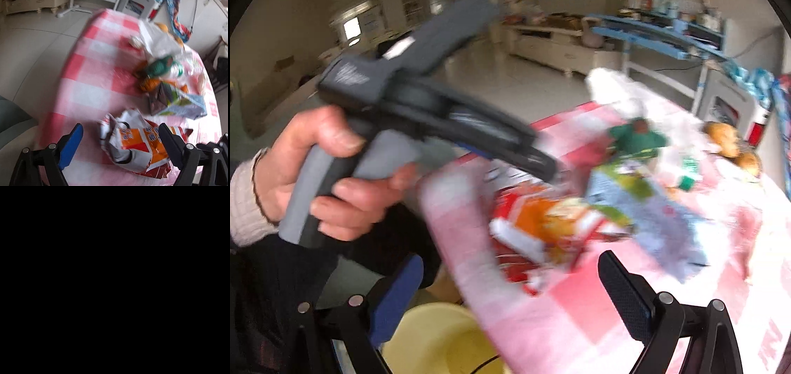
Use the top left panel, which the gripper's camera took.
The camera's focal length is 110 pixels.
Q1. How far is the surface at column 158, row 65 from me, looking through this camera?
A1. The surface at column 158, row 65 sits about 14.1 centimetres away.

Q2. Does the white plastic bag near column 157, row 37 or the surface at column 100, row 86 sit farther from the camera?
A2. The surface at column 100, row 86 is deeper.

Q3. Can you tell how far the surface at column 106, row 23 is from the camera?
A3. 26.3 centimetres.

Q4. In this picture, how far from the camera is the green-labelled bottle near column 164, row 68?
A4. It's about 13.9 centimetres away.

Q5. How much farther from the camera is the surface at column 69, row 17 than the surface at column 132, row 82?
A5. 75.3 centimetres.

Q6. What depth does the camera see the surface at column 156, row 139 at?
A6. Somewhere near 11.1 centimetres.

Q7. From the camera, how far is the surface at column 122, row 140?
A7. Close to 10.3 centimetres.

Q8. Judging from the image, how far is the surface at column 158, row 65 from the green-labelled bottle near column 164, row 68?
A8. I'd say 1.0 centimetres.

